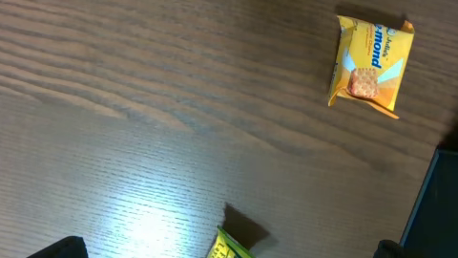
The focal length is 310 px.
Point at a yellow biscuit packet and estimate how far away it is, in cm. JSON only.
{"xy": [374, 46], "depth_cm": 23.4}
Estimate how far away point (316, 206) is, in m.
0.279
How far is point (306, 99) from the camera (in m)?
0.266
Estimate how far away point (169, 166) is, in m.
0.272
